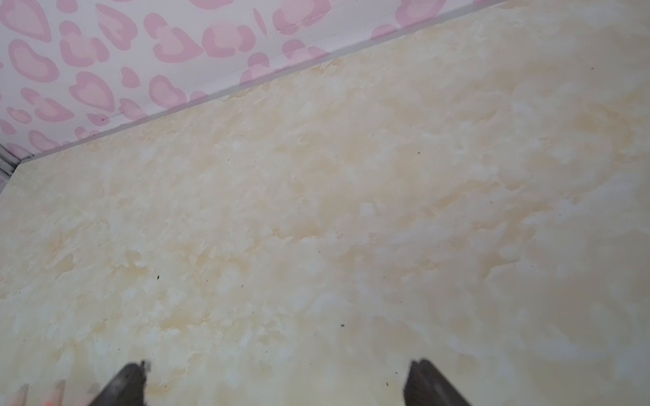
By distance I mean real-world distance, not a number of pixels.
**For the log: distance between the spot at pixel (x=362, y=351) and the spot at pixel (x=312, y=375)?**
About 4.0 cm.

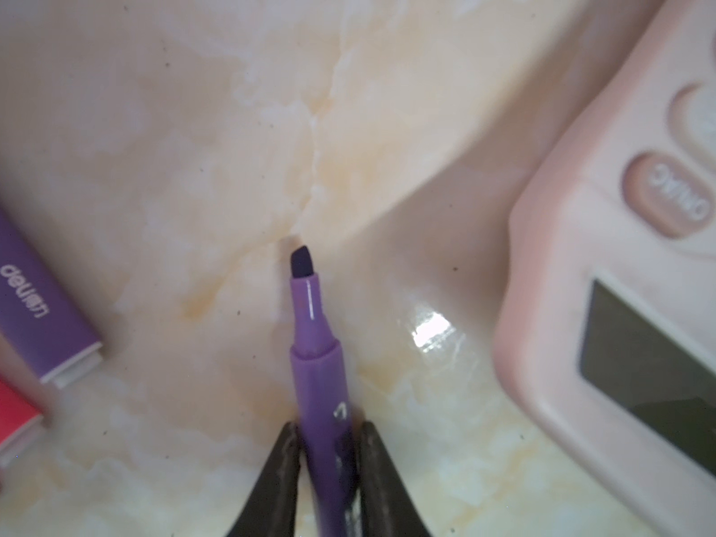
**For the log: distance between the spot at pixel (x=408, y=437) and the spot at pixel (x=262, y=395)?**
About 4.8 cm.

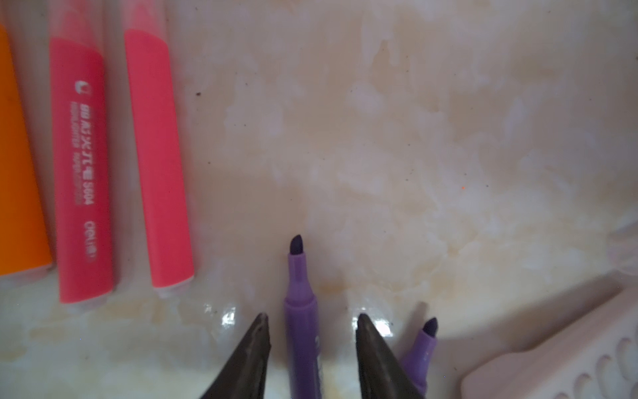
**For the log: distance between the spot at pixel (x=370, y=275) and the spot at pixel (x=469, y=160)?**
About 7.2 cm.

